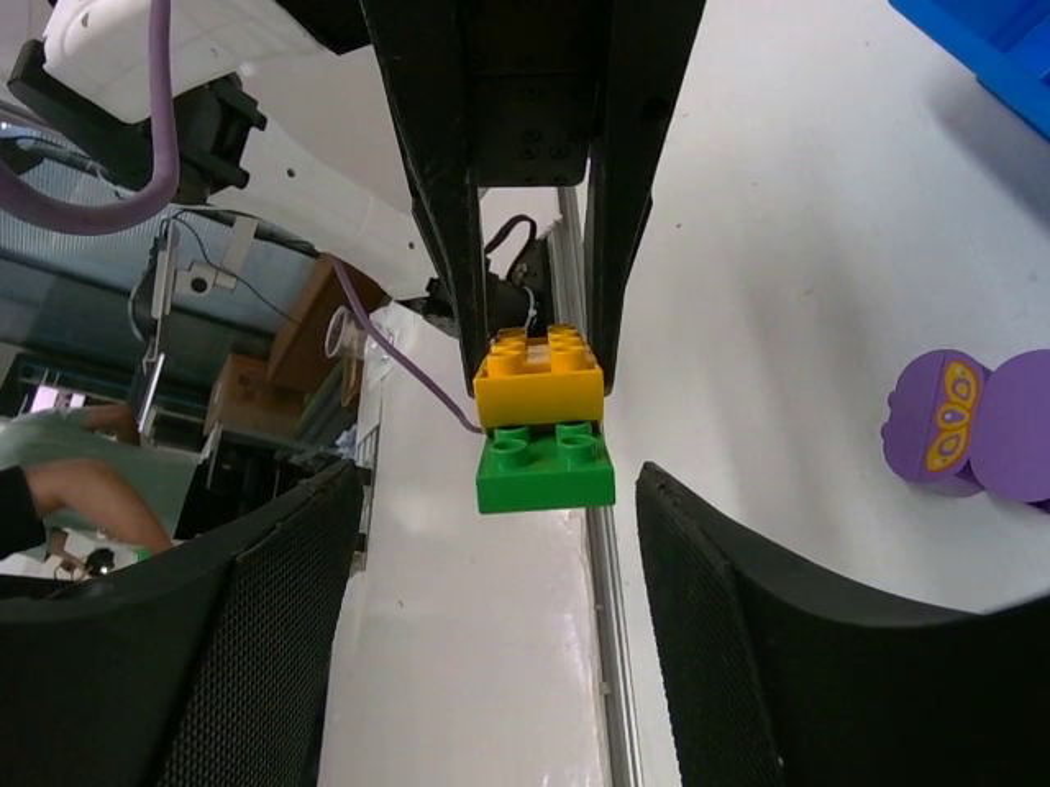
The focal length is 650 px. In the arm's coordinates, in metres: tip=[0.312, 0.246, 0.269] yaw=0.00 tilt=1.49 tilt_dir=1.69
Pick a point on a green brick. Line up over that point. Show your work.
Green brick: at (547, 473)
Spot straight below the gripper: (498, 474)
Offset right in the image: about 0.010 m
Offset up in the image: about -0.001 m
Image right, in the arm's axes = (cos(yaw), sin(yaw)) = (cos(0.00), sin(0.00)) = (1.000, 0.000)
Image up, in the arm's axes = (-sin(yaw), cos(yaw)) = (0.000, 1.000)
Move = offset right * image right + offset up * image up = 0.010 * (1.000, 0.000) + (-0.001) * (0.000, 1.000) = (0.010, -0.001) m
New position = tip + move = (0.312, 0.246) + (0.010, -0.001) = (0.322, 0.245) m
Length of the move = sqrt(0.010^2 + (-0.001)^2) = 0.010 m
Lined up to begin with (within 0.02 m)? 0.010 < 0.02, so yes
